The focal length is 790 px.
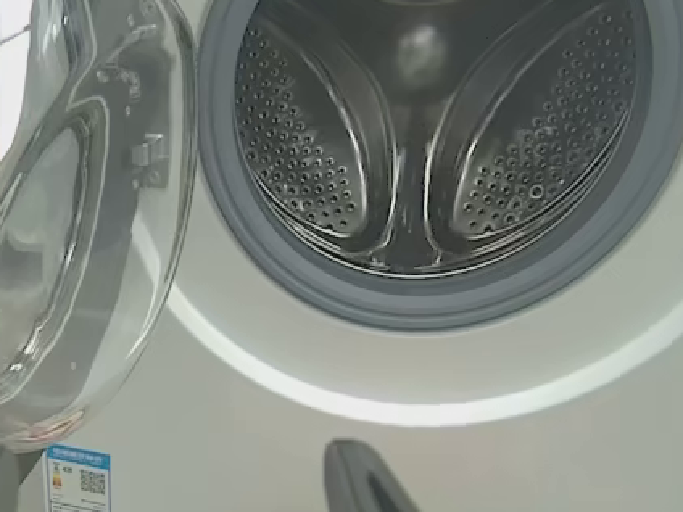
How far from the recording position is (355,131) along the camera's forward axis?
0.885 m

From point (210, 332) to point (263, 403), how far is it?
69mm

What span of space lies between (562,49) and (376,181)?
0.707 ft

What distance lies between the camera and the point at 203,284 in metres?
0.599

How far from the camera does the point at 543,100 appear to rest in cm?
85.7

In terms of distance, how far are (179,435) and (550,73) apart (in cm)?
50.5

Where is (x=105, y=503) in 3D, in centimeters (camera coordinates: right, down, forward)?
(-20.5, 22.1, 65.9)

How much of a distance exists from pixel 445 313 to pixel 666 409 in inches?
6.35

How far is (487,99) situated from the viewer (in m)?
0.854

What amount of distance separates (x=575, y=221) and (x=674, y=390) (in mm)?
134

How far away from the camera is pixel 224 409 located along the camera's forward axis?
616 millimetres

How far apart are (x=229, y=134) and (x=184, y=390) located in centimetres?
20.3

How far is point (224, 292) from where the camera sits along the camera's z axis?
601 millimetres

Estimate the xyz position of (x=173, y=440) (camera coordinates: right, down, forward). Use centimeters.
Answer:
(-13.6, 15.4, 62.9)

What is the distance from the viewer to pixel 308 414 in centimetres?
61.1

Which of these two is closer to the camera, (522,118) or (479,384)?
(479,384)

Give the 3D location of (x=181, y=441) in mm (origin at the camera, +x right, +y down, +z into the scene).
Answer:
(-129, 155, 629)

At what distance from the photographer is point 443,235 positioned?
916mm

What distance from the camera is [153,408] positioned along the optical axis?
619mm
